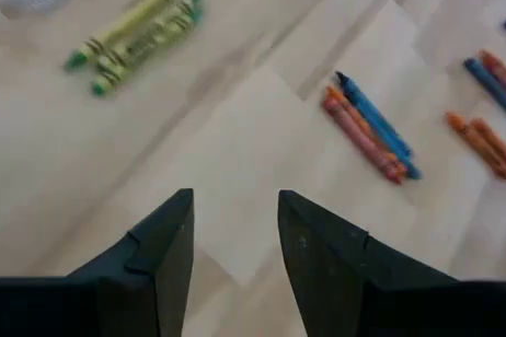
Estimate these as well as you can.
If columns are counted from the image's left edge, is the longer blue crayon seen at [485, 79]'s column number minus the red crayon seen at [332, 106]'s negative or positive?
positive

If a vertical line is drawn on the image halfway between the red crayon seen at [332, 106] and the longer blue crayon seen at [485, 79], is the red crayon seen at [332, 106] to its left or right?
left

